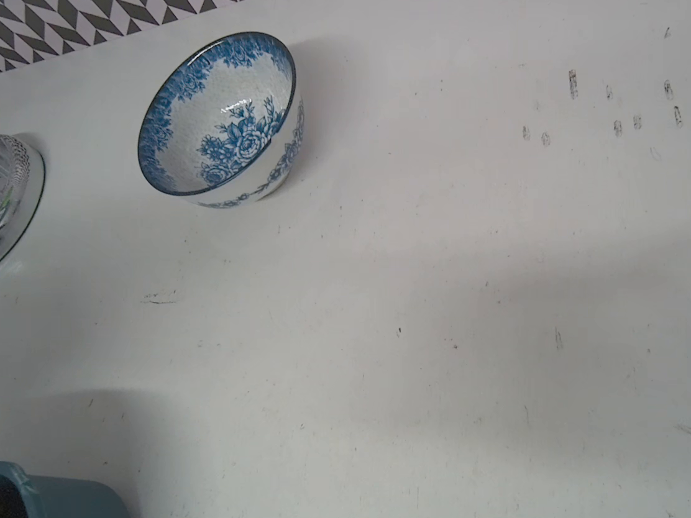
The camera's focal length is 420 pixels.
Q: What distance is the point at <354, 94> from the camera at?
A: 13.2 inches
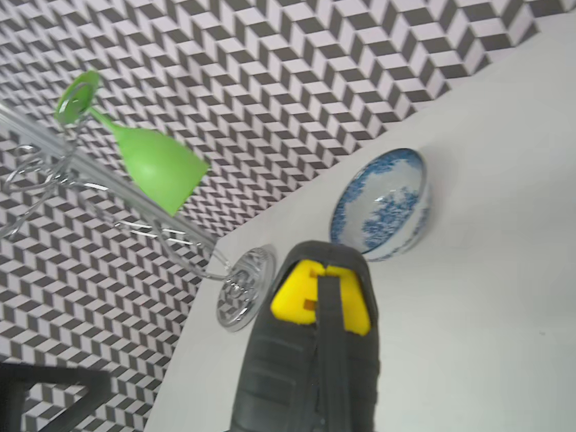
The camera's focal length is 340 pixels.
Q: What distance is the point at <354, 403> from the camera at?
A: 2.6 inches
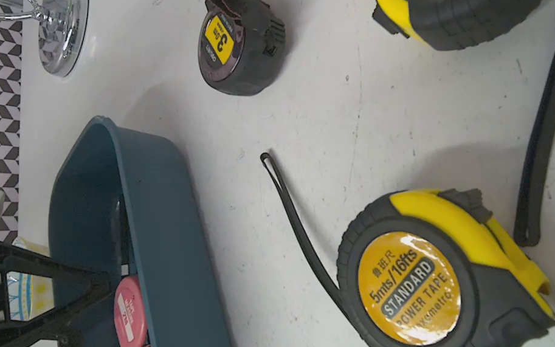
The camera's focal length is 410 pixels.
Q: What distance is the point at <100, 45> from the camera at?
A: 17.3 inches
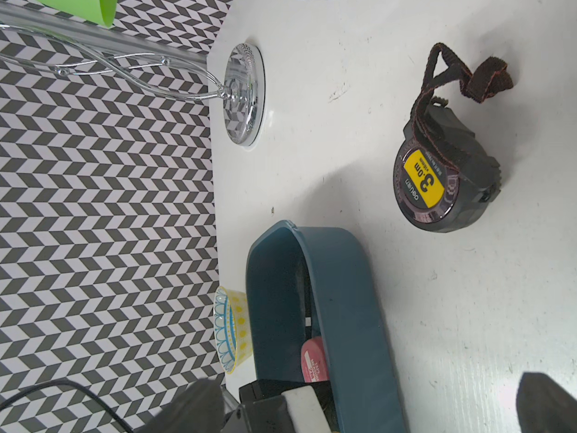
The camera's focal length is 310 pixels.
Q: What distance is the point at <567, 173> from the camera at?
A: 5.0 inches
